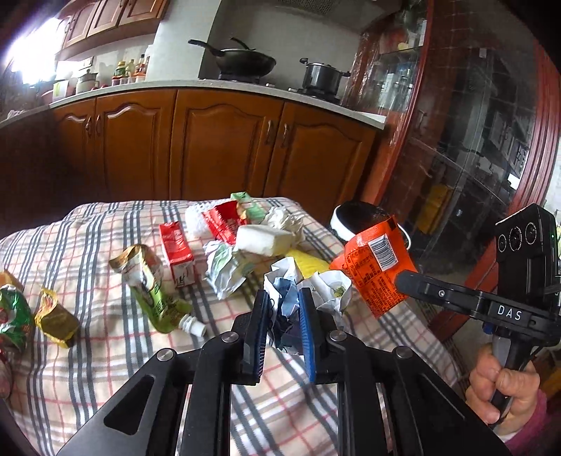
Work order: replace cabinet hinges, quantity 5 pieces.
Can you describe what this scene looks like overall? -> A table with a colourful speckled, striped surface is scattered with crumpled packets and other packaging in many colours. Black gripper-like parts reach in from the bottom and right edges, and a hand is visible at the right. Behind the table are wooden cabinets with a counter on top holding cookware.
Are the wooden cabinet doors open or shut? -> Shut.
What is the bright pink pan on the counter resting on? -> The pan is black, not pink; it's on a stove.
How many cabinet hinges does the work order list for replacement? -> The work order lists 5 pieces.
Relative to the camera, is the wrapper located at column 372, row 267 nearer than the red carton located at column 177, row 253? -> yes
